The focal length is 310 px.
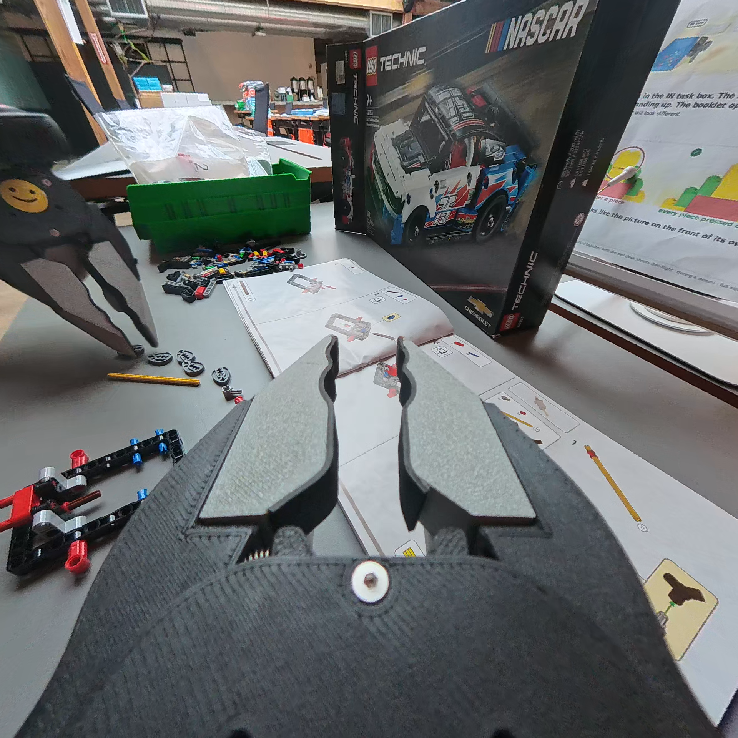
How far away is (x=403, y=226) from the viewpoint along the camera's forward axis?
0.47m

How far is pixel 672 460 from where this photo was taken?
0.721ft

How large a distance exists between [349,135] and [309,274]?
26.0 centimetres

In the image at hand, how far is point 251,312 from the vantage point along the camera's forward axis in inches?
14.75

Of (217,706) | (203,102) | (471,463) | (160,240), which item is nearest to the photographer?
(217,706)

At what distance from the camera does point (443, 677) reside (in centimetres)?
4.1

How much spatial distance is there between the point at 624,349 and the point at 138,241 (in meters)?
0.76

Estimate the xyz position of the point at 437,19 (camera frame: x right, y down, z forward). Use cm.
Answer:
(6.7, -34.0, 30.2)

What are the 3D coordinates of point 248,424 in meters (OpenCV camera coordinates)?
(-0.033, 0.015, 0.085)

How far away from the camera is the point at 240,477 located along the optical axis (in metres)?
0.07

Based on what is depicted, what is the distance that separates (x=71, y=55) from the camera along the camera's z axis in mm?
3380

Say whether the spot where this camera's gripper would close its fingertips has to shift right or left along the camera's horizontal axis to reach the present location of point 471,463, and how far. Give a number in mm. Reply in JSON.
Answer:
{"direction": "right", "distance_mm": 25}

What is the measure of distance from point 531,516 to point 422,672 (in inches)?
1.42

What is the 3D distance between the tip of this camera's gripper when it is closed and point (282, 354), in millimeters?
170

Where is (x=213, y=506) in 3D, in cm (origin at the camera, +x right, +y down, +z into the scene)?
(-3.2, 2.9, 6.5)

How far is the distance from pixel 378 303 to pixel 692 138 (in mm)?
312

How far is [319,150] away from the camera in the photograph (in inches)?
41.54

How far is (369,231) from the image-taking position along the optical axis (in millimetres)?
584

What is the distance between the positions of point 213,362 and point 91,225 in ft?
0.51

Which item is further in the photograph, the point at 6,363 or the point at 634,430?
the point at 6,363

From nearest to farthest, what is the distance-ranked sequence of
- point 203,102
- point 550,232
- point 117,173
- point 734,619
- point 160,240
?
point 734,619 < point 550,232 < point 160,240 < point 117,173 < point 203,102

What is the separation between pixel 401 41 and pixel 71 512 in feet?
1.80

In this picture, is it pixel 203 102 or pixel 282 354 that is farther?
pixel 203 102

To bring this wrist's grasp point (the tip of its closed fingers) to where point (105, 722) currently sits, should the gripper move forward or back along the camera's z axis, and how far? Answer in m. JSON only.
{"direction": "back", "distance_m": 0.116}

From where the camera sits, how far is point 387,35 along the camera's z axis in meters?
0.38

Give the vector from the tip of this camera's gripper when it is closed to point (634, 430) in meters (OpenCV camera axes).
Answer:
(0.206, 0.062, 0.088)

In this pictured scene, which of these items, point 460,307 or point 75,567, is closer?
point 75,567
